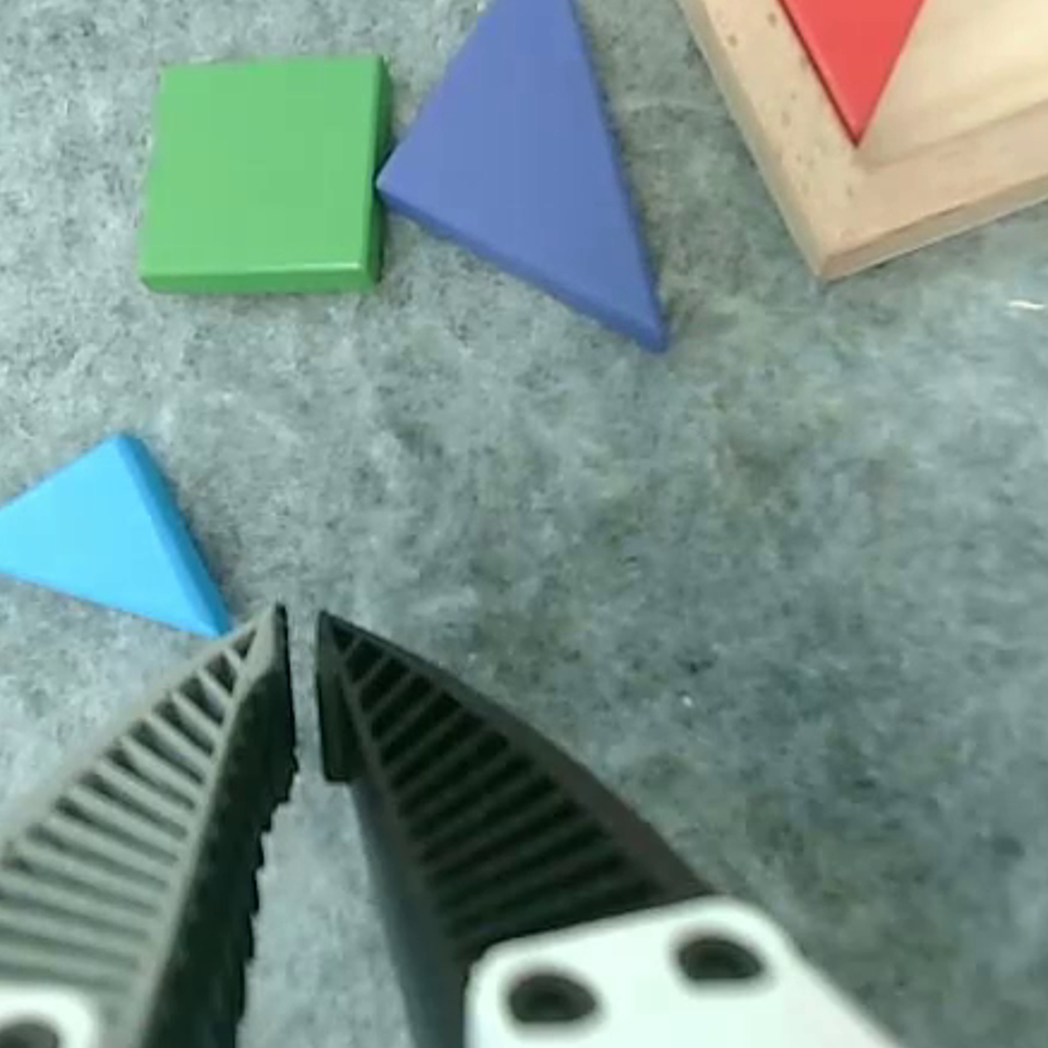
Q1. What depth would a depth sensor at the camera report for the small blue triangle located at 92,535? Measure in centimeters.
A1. 16.6 cm

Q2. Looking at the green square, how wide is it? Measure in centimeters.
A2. 3.7 cm

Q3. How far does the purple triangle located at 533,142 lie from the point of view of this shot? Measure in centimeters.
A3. 16.5 cm

